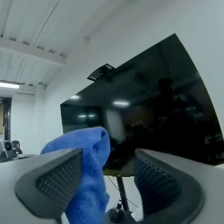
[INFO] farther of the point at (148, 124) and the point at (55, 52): the point at (55, 52)
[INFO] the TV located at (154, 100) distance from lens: 63 cm
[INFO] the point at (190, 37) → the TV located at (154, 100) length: 79 cm
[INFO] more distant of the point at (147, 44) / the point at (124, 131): the point at (147, 44)
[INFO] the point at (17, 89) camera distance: 260 cm
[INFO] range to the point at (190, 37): 81 cm
